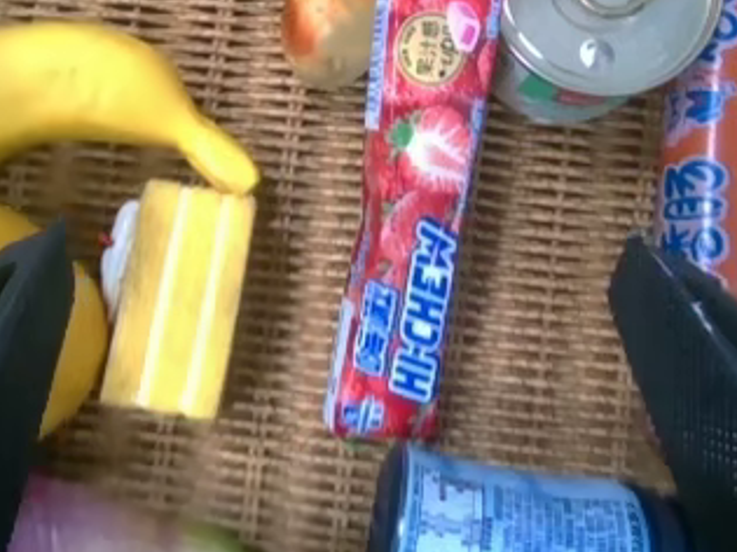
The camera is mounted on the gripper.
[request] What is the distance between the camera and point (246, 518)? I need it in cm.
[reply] Approximately 23 cm
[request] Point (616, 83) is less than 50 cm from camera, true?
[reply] Yes
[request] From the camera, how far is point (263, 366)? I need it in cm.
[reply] Approximately 24 cm
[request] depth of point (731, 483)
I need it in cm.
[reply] Approximately 10 cm
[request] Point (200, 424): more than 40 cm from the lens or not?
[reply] No
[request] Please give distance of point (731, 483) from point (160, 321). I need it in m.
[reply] Approximately 0.15 m
